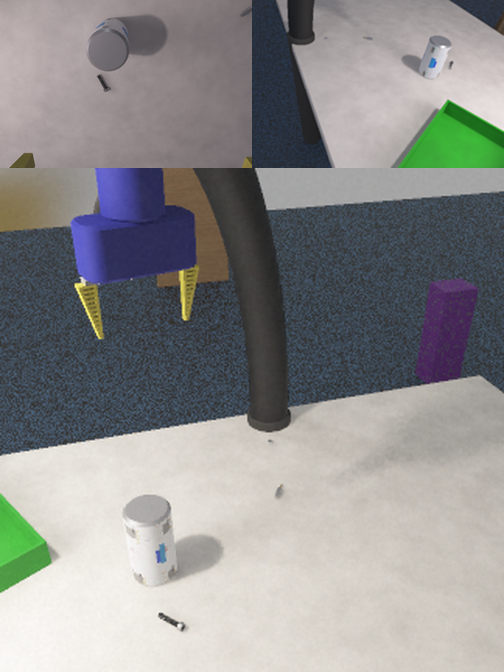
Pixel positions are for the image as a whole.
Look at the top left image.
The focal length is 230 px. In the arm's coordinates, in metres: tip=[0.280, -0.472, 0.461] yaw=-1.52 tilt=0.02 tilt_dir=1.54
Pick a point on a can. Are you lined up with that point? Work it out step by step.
Can: at (108, 45)
Spot straight below the gripper: (127, 28)
Offset right in the picture ~ -0.030 m
Offset up in the picture ~ -0.004 m
Picture right, in the arm's axes = (cos(yaw), sin(yaw)) = (cos(-1.52), sin(-1.52)) = (0.051, -0.999)
Picture up, in the arm's axes = (-sin(yaw), cos(yaw)) = (0.999, 0.051)
Move = offset right * picture right + offset up * picture up = -0.030 * (0.051, -0.999) + (-0.004) * (0.999, 0.051) = (-0.006, 0.030) m
Target = tip + move = (0.280, -0.472) + (-0.006, 0.030) = (0.274, -0.442) m
Distance to move = sqrt((-0.006)**2 + 0.030**2) = 0.031 m
Lined up (within 0.02 m)? 0.031 >= 0.02, so no
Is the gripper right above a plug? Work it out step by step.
Plug: at (248, 10)
Spot straight below the gripper: (127, 28)
Offset right in the picture ~ 0.217 m
Offset up in the picture ~ 0.037 m
Picture right, in the arm's axes = (cos(yaw), sin(yaw)) = (cos(-1.52), sin(-1.52)) = (0.051, -0.999)
Picture up, in the arm's axes = (-sin(yaw), cos(yaw)) = (0.999, 0.051)
Move = offset right * picture right + offset up * picture up = 0.217 * (0.051, -0.999) + 0.037 * (0.999, 0.051) = (0.048, -0.215) m
Target = tip + move = (0.280, -0.472) + (0.048, -0.215) = (0.328, -0.687) m
Distance to move = sqrt(0.048**2 + (-0.215)**2) = 0.220 m
Lined up (within 0.02 m)? 0.220 >= 0.02, so no
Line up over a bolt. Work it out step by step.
Bolt: at (102, 83)
Spot straight below the gripper: (127, 28)
Offset right in the picture ~ -0.050 m
Offset up in the picture ~ -0.113 m
Picture right, in the arm's axes = (cos(yaw), sin(yaw)) = (cos(-1.52), sin(-1.52)) = (0.051, -0.999)
Picture up, in the arm's axes = (-sin(yaw), cos(yaw)) = (0.999, 0.051)
Move = offset right * picture right + offset up * picture up = -0.050 * (0.051, -0.999) + (-0.113) * (0.999, 0.051) = (-0.115, 0.044) m
Target = tip + move = (0.280, -0.472) + (-0.115, 0.044) = (0.165, -0.428) m
Distance to move = sqrt((-0.115)**2 + 0.044**2) = 0.123 m
Lined up before moving (within 0.02 m)? 0.123 >= 0.02, so no
